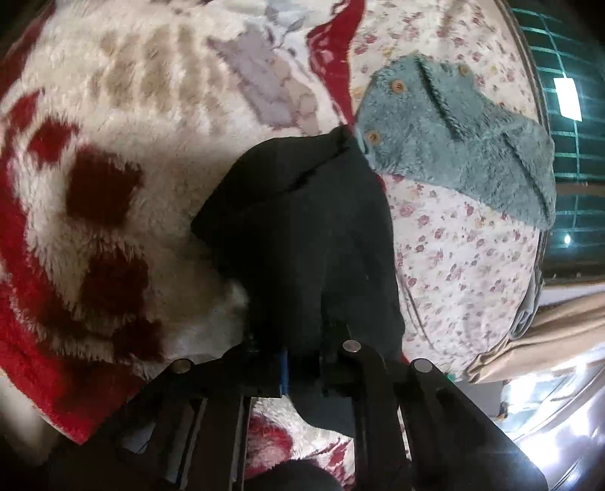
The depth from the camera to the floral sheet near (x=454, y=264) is 51.6 centimetres.
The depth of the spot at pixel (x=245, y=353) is 7.9 centimetres.
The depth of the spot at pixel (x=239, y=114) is 11.1 centimetres.
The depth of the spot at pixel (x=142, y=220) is 7.0 centimetres.
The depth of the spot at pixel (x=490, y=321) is 60.7 centimetres.
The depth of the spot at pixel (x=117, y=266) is 6.1 centimetres.
